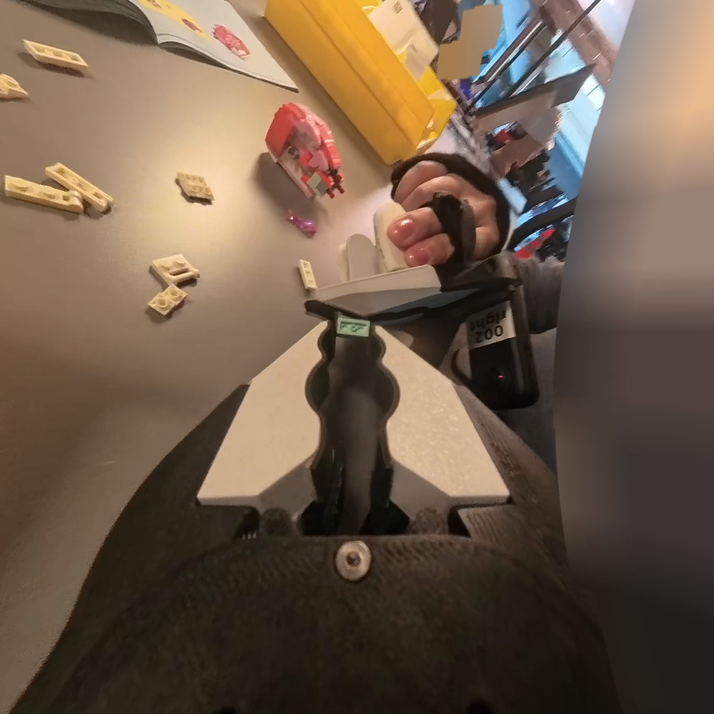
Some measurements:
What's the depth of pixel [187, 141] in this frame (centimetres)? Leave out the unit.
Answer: 20.3
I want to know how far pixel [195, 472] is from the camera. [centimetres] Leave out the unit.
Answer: 6.8
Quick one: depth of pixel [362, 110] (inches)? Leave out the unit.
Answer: 17.7
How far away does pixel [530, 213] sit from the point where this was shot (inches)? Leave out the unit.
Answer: 179.2
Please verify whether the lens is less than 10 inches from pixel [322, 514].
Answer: yes
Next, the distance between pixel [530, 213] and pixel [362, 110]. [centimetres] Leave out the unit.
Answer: 519.9
